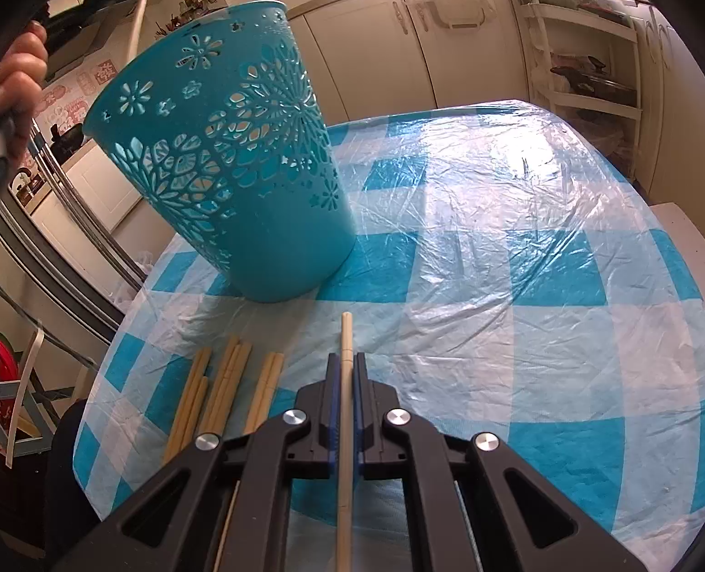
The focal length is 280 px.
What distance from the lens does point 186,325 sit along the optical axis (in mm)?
196

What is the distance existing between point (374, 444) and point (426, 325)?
72 mm

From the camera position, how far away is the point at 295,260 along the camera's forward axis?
0.154 m

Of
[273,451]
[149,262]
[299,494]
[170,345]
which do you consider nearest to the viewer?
[273,451]

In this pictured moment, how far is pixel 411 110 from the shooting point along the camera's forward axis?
0.931 metres

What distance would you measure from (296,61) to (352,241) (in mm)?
118

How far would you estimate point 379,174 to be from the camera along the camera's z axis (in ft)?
0.775

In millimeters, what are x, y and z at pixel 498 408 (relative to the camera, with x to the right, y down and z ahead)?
(59, 49, 94)

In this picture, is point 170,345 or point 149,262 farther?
point 149,262

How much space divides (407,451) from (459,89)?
1.117m

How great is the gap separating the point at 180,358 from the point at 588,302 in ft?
0.847

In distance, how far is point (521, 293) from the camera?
0.401ft

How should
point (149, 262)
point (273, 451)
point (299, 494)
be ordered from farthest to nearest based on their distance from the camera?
point (149, 262) → point (299, 494) → point (273, 451)

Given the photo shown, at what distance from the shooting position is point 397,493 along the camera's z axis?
0.279 ft

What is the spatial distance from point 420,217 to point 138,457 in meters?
0.263

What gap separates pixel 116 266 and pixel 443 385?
0.691m

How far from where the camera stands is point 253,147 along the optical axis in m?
0.104

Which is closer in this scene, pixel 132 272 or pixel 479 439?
pixel 479 439

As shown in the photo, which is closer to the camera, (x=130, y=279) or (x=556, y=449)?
(x=556, y=449)

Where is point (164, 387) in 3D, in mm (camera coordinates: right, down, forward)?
(-137, 73, 161)

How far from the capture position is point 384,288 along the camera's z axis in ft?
0.511

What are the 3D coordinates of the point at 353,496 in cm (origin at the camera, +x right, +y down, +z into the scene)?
(0.1, 8.3, 8.8)

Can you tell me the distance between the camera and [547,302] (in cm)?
11.3
